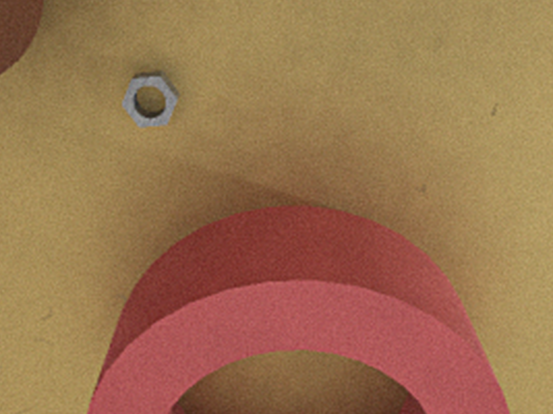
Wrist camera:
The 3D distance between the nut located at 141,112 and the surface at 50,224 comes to 4.5 centimeters.
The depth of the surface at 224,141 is 22.4 centimeters.
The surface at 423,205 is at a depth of 23.1 centimeters.
